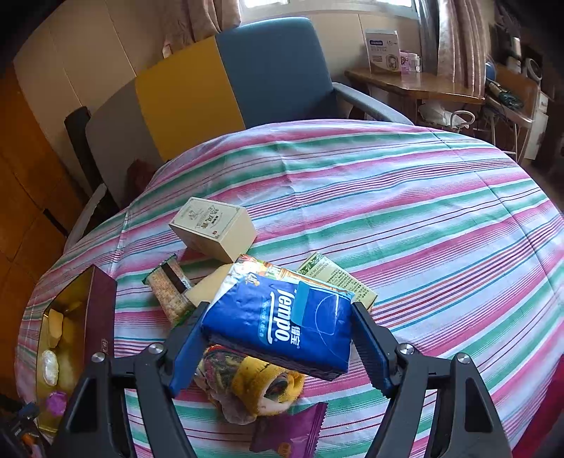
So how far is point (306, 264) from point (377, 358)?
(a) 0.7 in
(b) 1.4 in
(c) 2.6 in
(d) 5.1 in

d

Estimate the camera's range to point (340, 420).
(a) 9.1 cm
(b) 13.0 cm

b

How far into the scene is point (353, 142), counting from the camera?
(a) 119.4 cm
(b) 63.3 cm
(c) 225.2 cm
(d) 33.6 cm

d

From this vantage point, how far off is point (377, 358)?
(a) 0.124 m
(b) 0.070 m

b

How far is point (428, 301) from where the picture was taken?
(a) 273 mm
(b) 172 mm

b

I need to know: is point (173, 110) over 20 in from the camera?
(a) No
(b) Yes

b

